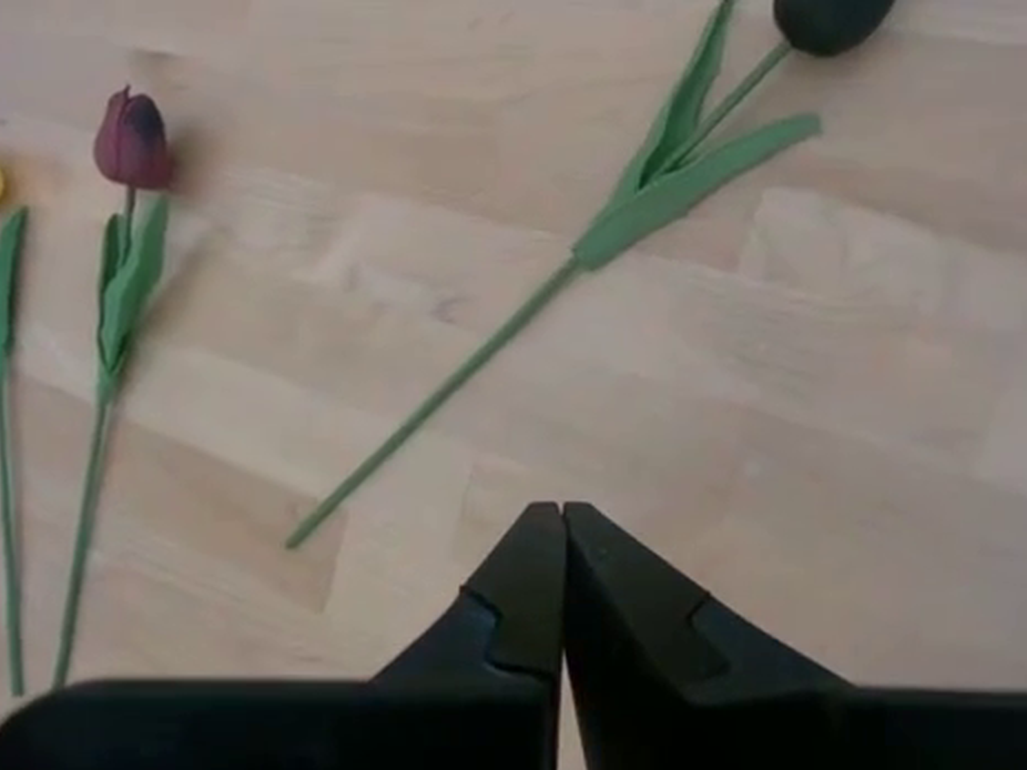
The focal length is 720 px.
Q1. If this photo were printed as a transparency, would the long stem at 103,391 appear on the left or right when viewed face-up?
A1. left

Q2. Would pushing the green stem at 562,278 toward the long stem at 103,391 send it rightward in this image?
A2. no

